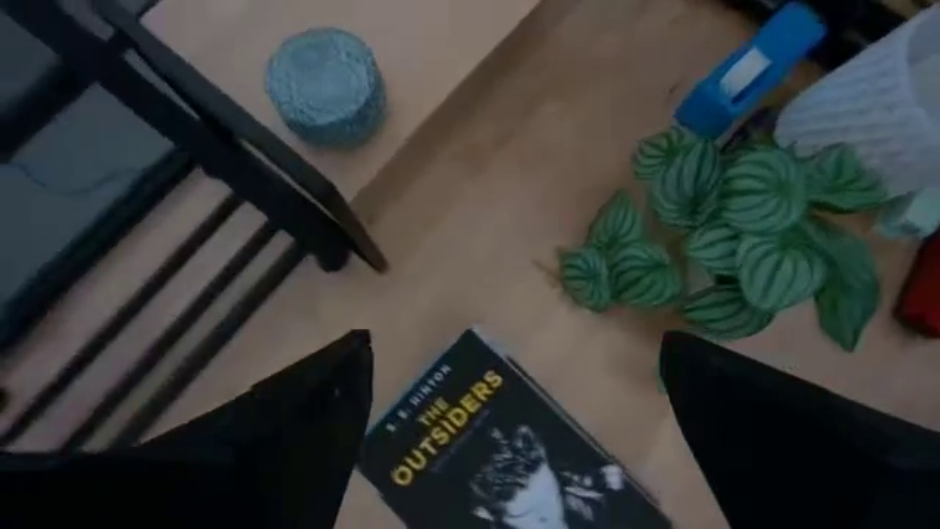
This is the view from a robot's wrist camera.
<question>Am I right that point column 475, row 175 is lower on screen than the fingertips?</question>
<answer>No.</answer>
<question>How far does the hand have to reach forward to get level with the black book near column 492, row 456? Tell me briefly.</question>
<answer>Looks like 19.8 centimetres.</answer>
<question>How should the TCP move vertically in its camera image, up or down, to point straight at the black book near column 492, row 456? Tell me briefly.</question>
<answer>Down, in its own frame.</answer>
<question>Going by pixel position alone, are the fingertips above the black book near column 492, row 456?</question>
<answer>Yes.</answer>
